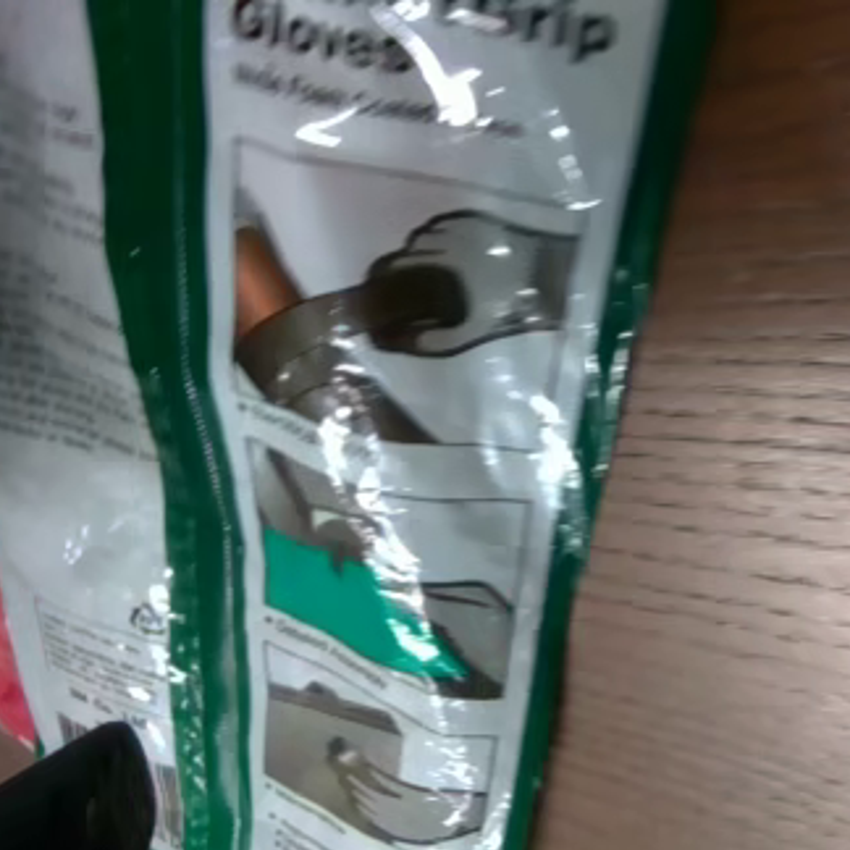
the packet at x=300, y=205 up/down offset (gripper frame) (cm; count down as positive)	-5.6
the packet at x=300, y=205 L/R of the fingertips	left
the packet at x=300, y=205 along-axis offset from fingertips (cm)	4.3
